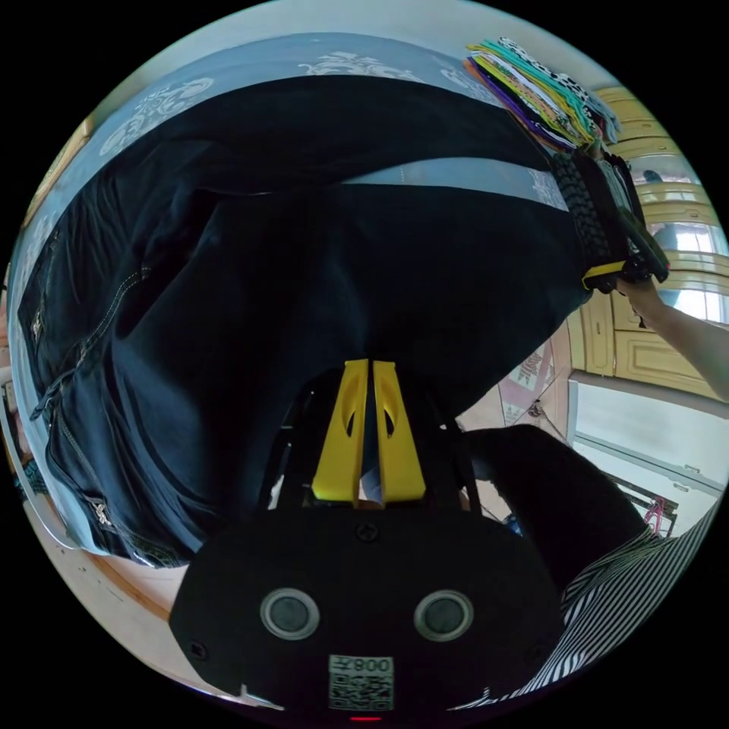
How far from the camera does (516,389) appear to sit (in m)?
1.280

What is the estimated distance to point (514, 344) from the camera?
30.0 cm

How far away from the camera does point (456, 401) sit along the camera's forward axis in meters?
0.274

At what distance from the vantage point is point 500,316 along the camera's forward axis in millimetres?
287

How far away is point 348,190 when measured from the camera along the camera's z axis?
0.211m

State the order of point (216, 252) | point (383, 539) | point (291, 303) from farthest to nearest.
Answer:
point (291, 303) → point (216, 252) → point (383, 539)

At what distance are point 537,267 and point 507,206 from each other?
0.435 feet

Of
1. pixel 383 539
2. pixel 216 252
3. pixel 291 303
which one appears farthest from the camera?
pixel 291 303

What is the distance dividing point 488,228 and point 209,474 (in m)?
0.514

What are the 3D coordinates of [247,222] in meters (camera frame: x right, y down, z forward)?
(-0.115, -0.140, 0.152)

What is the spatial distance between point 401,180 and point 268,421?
371 millimetres

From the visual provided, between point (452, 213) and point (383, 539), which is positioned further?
point (452, 213)

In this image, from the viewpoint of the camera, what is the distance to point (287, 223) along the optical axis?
18.2 cm

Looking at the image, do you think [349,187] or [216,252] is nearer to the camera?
[216,252]

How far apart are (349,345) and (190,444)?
0.203m

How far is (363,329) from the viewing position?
9.70 inches

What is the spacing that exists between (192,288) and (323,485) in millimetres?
177

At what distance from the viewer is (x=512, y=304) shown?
0.292m

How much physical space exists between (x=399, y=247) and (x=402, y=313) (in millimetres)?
85

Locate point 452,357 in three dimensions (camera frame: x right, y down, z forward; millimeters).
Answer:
(113, -18, 275)

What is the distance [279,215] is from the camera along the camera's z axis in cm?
17.4

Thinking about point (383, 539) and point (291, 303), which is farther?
point (291, 303)

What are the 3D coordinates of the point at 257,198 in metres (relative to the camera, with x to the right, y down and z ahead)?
(-0.114, -0.176, 0.157)
